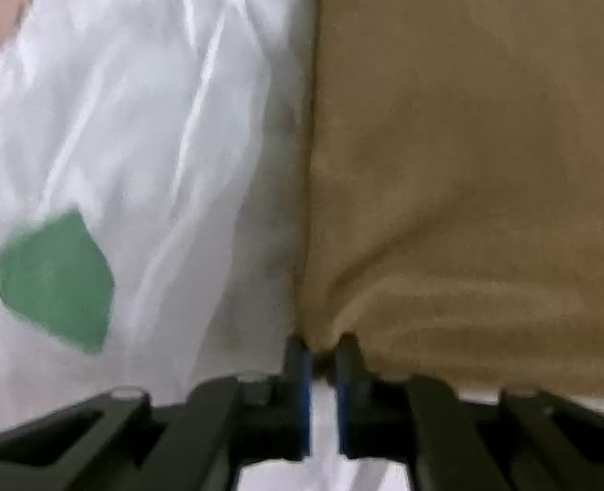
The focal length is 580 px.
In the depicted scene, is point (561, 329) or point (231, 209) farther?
point (231, 209)

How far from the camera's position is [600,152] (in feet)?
0.885

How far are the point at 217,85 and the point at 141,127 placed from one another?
43mm

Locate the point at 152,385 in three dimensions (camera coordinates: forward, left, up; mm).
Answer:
(200, 54, -51)

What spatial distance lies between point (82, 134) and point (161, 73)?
50mm

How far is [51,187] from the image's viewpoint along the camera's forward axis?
24.7 centimetres

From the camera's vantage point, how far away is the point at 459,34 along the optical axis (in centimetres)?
28.0

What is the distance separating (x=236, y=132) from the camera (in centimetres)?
26.5

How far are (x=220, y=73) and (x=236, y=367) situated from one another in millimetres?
148

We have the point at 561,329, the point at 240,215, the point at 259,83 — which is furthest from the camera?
the point at 259,83

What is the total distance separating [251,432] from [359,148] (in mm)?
158

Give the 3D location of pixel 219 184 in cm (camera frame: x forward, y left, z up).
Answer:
(25.3, 3.7, 2.7)

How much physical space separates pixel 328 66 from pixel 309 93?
1.8 centimetres

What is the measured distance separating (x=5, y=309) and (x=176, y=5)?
0.176 m

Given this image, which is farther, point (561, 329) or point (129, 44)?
point (129, 44)

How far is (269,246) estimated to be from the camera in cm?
23.7

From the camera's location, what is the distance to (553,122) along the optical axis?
270mm

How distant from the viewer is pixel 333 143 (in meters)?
0.231

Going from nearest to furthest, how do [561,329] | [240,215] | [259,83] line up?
1. [561,329]
2. [240,215]
3. [259,83]

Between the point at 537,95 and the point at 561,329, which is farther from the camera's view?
the point at 537,95

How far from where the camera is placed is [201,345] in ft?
0.690

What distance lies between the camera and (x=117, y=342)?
0.206 meters

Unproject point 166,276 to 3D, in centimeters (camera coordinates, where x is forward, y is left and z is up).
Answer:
(22.5, 5.4, -1.3)
